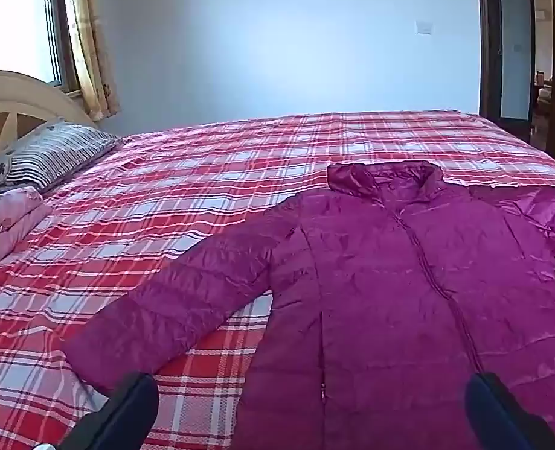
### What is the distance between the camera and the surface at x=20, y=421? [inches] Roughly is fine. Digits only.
12

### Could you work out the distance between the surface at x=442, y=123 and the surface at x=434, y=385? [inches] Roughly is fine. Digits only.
47

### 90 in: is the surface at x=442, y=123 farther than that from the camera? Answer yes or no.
No

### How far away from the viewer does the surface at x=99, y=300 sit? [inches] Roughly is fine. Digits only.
20

